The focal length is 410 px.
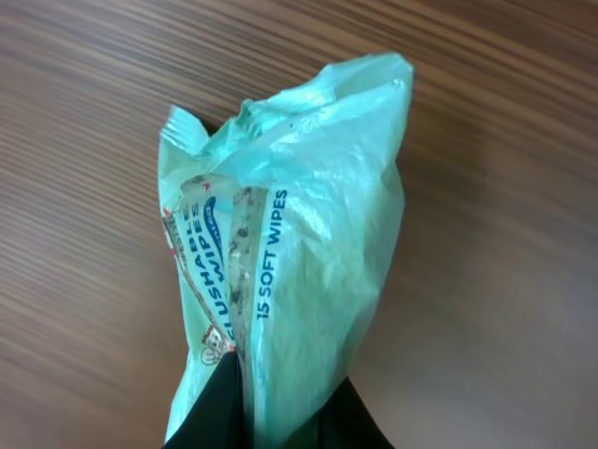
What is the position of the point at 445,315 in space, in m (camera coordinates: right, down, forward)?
(0.045, 0.028, 0.126)

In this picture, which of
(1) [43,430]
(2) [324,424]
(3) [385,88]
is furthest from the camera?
(1) [43,430]

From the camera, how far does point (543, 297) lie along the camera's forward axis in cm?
12.1

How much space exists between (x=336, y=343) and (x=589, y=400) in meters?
0.107

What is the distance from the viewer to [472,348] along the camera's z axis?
12.8 cm

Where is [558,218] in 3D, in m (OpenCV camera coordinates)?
(0.071, -0.002, 0.114)

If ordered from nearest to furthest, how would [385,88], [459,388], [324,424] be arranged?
[324,424], [385,88], [459,388]

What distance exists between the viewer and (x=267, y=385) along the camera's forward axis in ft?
0.218

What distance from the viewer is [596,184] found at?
0.361ft

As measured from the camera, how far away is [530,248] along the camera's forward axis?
0.384ft

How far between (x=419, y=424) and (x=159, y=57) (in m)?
0.143

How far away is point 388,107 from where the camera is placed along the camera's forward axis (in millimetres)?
85

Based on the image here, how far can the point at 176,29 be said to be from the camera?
11.2 cm

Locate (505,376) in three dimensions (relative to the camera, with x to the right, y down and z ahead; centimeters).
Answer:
(6.5, 4.8, 13.0)

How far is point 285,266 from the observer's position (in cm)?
7.0

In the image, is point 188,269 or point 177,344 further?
point 177,344

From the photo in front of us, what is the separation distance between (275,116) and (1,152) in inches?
3.70

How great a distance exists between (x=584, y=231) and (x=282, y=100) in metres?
0.090

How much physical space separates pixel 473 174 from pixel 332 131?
5.0 centimetres

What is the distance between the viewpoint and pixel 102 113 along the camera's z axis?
0.121 metres

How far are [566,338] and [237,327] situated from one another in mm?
106

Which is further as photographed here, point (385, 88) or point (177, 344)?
point (177, 344)

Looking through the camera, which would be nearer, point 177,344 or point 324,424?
point 324,424
